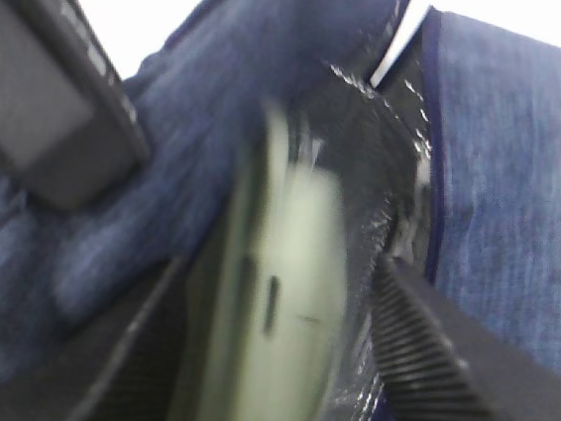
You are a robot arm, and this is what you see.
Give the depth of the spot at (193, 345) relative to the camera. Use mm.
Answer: Looks like 117 mm.
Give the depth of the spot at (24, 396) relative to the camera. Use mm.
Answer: Looks like 66 mm.
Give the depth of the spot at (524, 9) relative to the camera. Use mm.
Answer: Looks like 453 mm.
